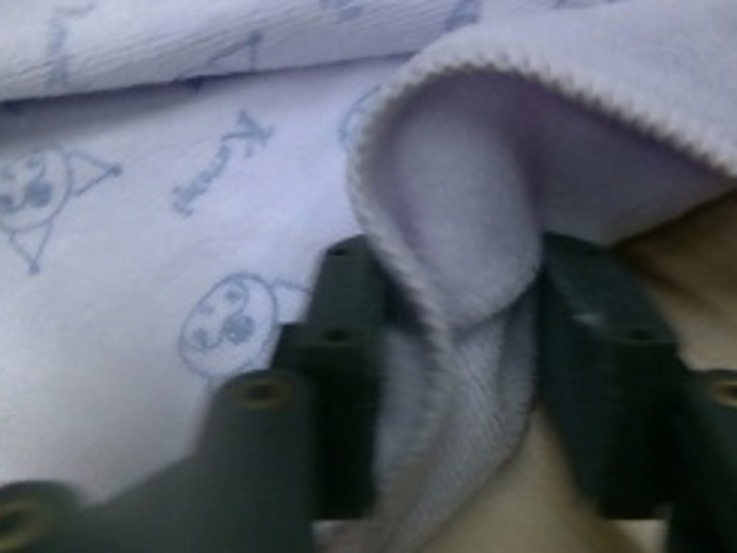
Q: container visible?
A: No
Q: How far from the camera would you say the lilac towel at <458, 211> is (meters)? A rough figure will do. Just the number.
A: 0.09
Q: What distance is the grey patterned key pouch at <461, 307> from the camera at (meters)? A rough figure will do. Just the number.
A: Not in frame
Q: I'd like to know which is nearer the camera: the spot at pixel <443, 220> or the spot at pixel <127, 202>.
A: spot at pixel <443, 220>
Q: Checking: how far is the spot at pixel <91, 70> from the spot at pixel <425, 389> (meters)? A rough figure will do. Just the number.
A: 0.11
